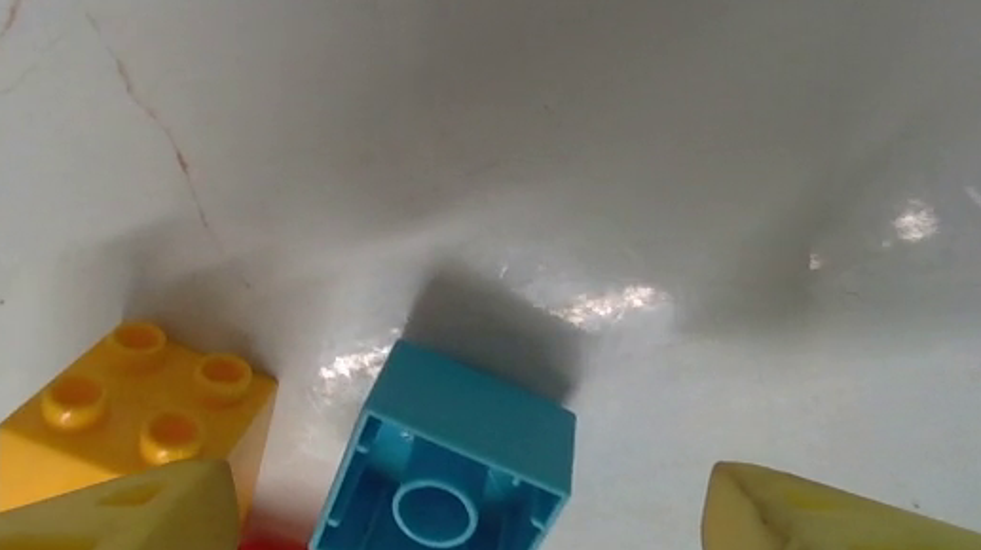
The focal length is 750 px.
If a tool sits on the right side of the yellow brick near 137,412 in the camera's view and pushes it sideways, will the yellow brick near 137,412 move away from the gripper?
Yes.
Suppose the yellow brick near 137,412 is dragged straight away from the upturned blue brick near 446,478. Which way does it move in the camera's view, left or right?
Left.
